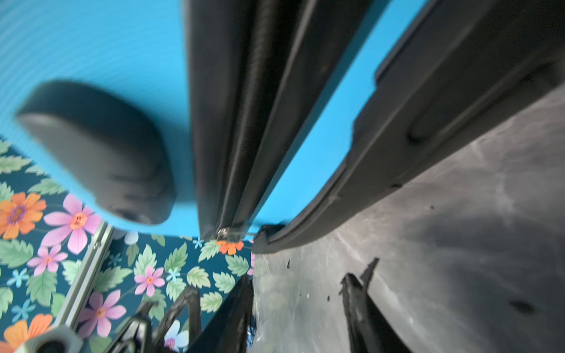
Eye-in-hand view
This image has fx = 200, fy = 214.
**Q: distance between the luggage located at (91, 46) and the point at (457, 215) (centimeters)?**
14.4 cm.

**Pick the farther one: the luggage located at (91, 46) or the point at (228, 282).**
The point at (228, 282).

**What's the depth to the point at (462, 317) (centimeters)?**
8.7 cm.

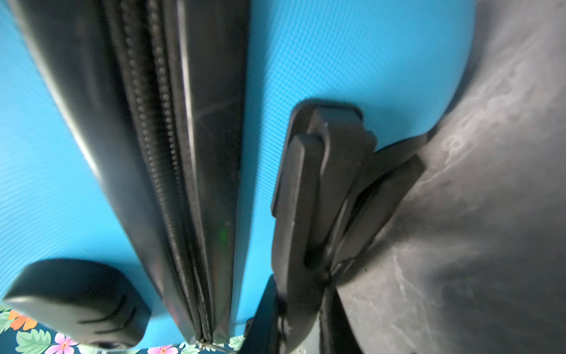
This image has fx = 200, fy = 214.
**Q: distance between the point at (82, 248) and the point at (504, 285) (centimeters)?**
14.7 cm.

**What's the depth to the point at (448, 312) (centimeters)?**
8.1 cm.

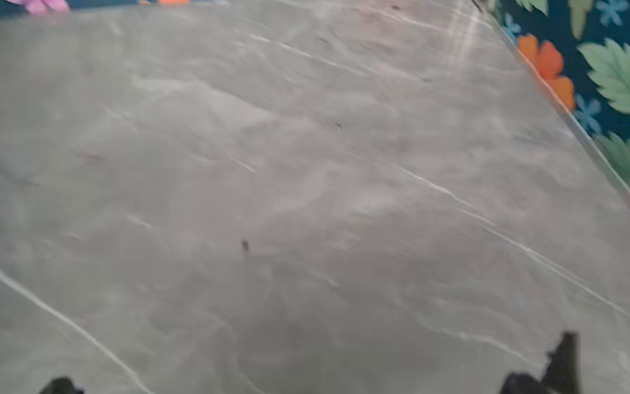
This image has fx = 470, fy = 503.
**Q: distance between the point at (364, 305) and the point at (546, 1) (centimeters)?**
32.4 cm.

**What's the depth to the point at (91, 69) (centimeters)?**
37.5 cm.

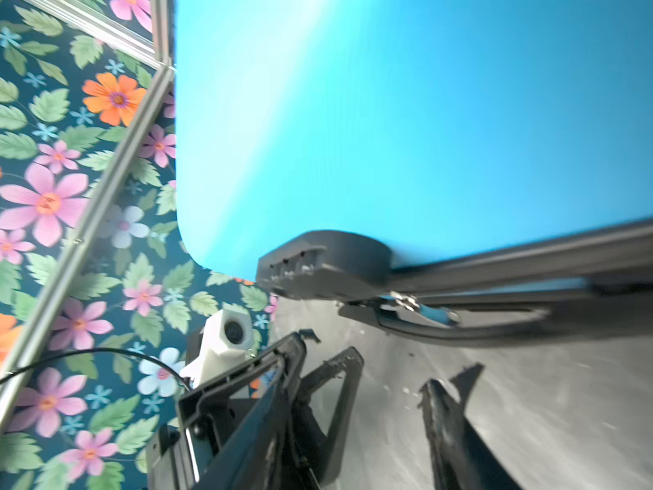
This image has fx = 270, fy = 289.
**Q: distance between the lock located at (324, 262) and the point at (27, 126) (centimeters)?**
79.0 cm.

**What's the depth to the point at (241, 56) (centimeters)?**
6.2 cm.

